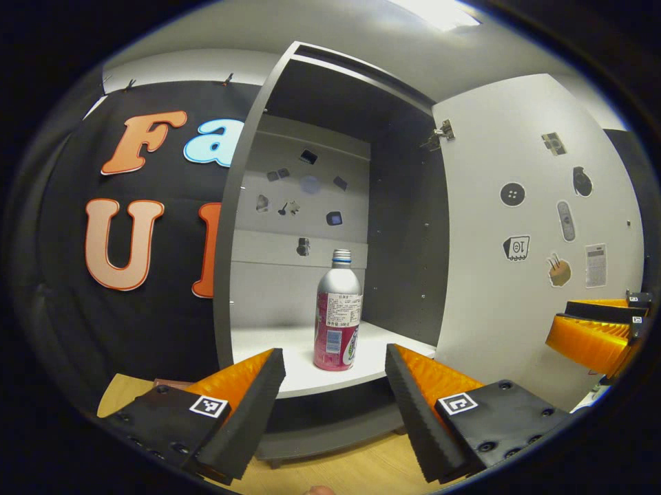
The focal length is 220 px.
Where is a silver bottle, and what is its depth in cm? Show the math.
Location: (337, 316)
Edge pixels: (316, 309), (361, 312)
Span in the image = sqrt((361 - 316)^2 + (312 - 309)^2) = 45 px
True span ≈ 6.1 cm
Depth = focal length * true span / span in the image = 220 * 6.1 / 45 = 29.8 cm
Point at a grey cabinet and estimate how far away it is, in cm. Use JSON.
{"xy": [250, 227], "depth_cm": 46.6}
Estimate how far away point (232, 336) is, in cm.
38.3
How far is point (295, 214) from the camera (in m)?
0.517
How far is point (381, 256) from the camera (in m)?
0.546
